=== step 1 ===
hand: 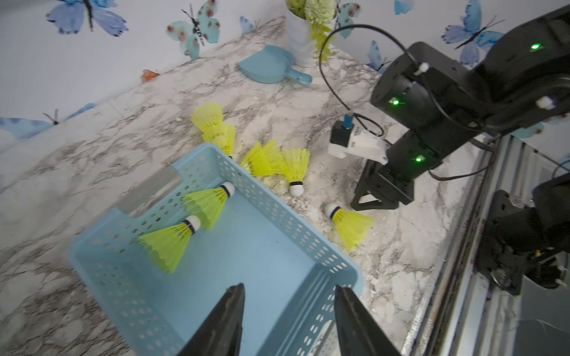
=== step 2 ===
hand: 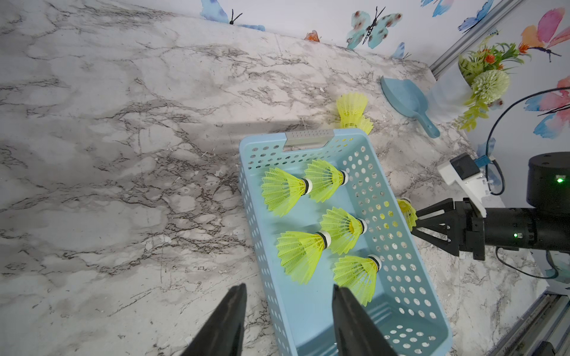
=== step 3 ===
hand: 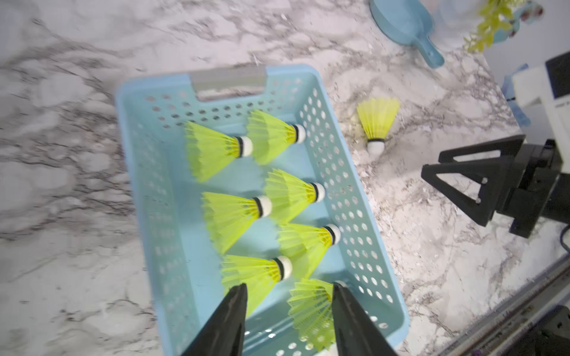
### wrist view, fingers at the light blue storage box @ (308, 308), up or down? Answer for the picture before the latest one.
down

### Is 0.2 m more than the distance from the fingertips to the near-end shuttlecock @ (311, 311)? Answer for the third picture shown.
yes

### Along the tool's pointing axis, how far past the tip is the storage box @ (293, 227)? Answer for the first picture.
0.178 m

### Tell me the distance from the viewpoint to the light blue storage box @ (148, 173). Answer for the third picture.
0.192 m

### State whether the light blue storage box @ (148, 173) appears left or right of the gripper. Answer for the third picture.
left

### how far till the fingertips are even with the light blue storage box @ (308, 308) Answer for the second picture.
0.109 m

